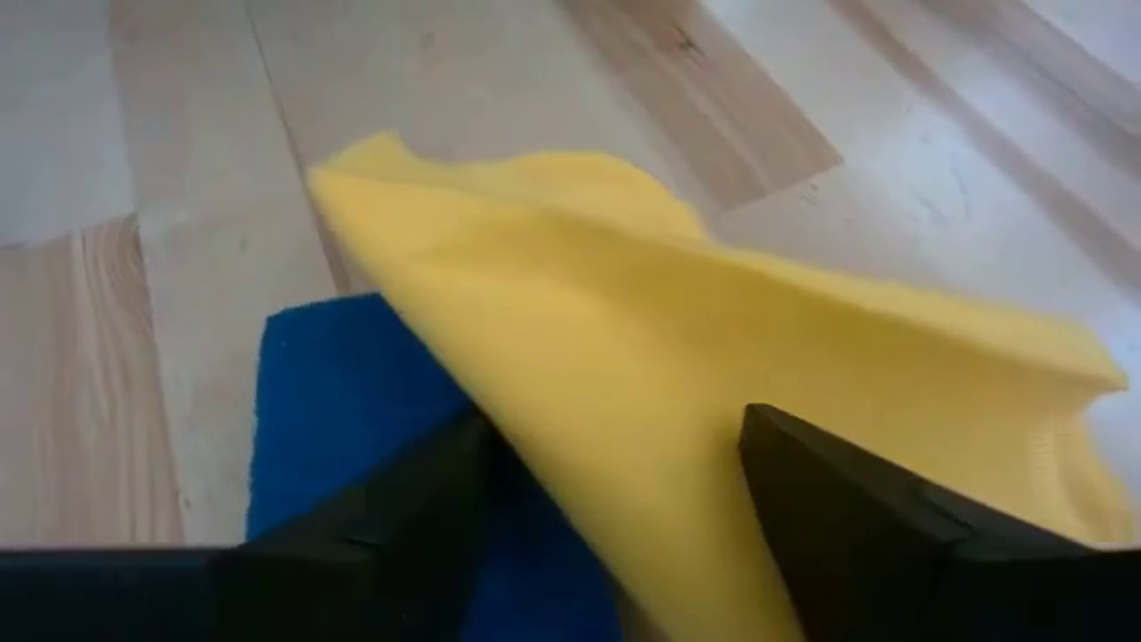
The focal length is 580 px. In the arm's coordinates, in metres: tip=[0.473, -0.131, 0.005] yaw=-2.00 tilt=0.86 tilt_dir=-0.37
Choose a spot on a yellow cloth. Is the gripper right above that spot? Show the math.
Yellow cloth: pixel (612, 329)
Where the gripper would land: (627, 427)
Gap right in the image ≈ -0.002 m
Gap up in the image ≈ 0.018 m
Image right, in the arm's axes = (cos(yaw), sin(yaw)) = (cos(-2.00), sin(-2.00)) = (-0.416, -0.909)
Image up, in the arm's axes = (-sin(yaw), cos(yaw)) = (0.909, -0.416)
Move = gap right * image right + gap up * image up = -0.002 * (-0.416, -0.909) + 0.018 * (0.909, -0.416) = (0.017, -0.006) m
New position = tip + move = (0.473, -0.131) + (0.017, -0.006) = (0.490, -0.137) m
Length of the move = sqrt(0.017^2 + (-0.006)^2) = 0.018 m
Lined up (within 0.02 m)? 0.018 < 0.02, so yes
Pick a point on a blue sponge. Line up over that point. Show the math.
Blue sponge: pixel (359, 391)
Where the gripper would land: (627, 427)
Gap right in the image ≈ -0.051 m
Gap up in the image ≈ 0.008 m
Image right, in the arm's axes = (cos(yaw), sin(yaw)) = (cos(-2.00), sin(-2.00)) = (-0.416, -0.909)
Image up, in the arm's axes = (-sin(yaw), cos(yaw)) = (0.909, -0.416)
Move = gap right * image right + gap up * image up = -0.051 * (-0.416, -0.909) + 0.008 * (0.909, -0.416) = (0.028, 0.043) m
New position = tip + move = (0.473, -0.131) + (0.028, 0.043) = (0.501, -0.088) m
Length of the move = sqrt(0.028^2 + 0.043^2) = 0.051 m
Lined up before moving (within 0.02 m)? 0.051 >= 0.02, so no
